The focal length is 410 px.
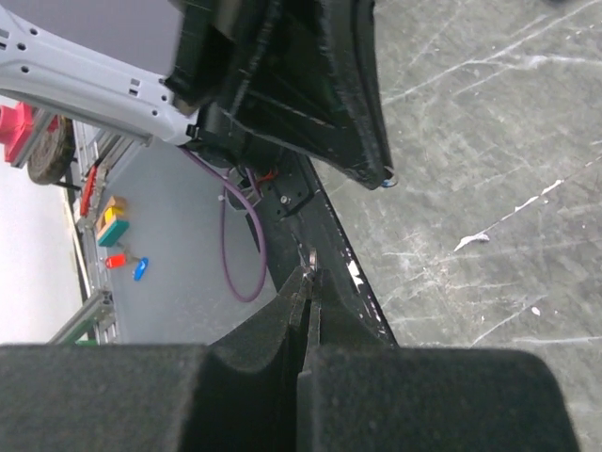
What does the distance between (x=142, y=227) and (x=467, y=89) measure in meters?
0.610

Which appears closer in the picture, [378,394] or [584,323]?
[378,394]

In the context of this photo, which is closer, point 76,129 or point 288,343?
point 288,343

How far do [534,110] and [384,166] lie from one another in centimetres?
25.9

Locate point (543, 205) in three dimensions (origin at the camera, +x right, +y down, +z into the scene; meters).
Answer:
(0.217, -0.018, 0.349)

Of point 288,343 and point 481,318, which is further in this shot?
point 481,318

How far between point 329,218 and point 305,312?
0.404 metres

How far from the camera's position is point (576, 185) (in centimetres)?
33.5

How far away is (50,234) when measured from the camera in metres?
2.712

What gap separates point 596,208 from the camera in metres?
0.321

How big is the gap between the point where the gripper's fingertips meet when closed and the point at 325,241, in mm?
351

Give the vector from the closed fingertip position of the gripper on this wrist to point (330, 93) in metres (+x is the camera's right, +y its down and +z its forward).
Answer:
(0.008, -0.074, 0.023)

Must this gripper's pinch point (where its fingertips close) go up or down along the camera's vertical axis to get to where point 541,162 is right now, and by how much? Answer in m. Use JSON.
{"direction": "up", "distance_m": 0.076}

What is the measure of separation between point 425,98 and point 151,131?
29.9 cm

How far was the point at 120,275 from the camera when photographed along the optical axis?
79.9 cm

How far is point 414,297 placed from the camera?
413 mm

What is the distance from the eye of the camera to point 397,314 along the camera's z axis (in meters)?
0.423

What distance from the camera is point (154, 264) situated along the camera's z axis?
2.400 feet

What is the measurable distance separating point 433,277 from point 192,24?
1.092ft

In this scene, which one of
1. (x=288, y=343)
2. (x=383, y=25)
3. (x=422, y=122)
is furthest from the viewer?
(x=383, y=25)

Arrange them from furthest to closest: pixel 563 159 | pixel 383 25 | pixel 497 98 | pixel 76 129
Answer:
pixel 76 129 > pixel 383 25 > pixel 497 98 > pixel 563 159

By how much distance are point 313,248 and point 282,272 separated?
57 millimetres

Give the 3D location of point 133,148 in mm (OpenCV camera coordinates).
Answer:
(-343, -159, 859)

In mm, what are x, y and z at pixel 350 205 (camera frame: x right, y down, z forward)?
(60, -24, 486)

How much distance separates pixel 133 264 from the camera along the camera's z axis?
2.555 feet

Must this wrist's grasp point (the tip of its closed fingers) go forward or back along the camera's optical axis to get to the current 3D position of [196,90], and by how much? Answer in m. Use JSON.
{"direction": "forward", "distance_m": 0.023}

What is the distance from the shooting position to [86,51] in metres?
0.393
